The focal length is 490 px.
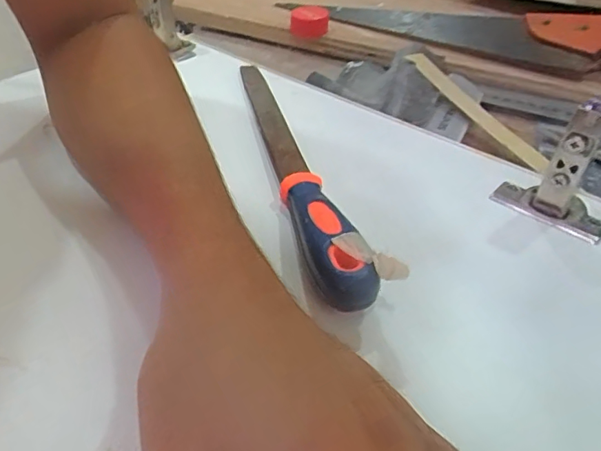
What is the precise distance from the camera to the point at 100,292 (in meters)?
0.236

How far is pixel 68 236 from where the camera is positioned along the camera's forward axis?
26.4cm

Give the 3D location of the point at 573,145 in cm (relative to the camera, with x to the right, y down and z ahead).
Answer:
(13.7, -4.1, 26.6)

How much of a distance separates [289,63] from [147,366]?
42.7 cm

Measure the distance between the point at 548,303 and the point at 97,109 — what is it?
10.28 inches

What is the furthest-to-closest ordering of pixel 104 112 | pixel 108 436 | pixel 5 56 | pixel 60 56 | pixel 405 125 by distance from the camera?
pixel 5 56, pixel 405 125, pixel 60 56, pixel 104 112, pixel 108 436

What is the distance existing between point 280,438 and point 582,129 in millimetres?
219

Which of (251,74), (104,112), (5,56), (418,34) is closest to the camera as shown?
(104,112)

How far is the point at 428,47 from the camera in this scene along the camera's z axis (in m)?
0.486

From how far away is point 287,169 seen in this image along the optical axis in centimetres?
31.1

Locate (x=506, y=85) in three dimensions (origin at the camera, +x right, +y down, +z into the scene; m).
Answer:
(0.186, -0.128, 0.472)

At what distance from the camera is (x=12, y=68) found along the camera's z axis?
1741 mm

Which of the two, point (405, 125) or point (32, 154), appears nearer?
point (32, 154)

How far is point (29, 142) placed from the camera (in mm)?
336

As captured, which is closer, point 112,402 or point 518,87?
point 112,402

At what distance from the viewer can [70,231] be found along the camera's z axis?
267 mm

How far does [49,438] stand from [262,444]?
0.319 feet

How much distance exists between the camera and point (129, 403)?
19.1 cm

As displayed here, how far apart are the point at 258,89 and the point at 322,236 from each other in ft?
0.676

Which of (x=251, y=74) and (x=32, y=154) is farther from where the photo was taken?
(x=251, y=74)

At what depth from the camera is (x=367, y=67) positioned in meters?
0.509

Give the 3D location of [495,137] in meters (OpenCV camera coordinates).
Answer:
(0.148, -0.067, 0.394)

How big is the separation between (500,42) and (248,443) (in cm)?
48.4
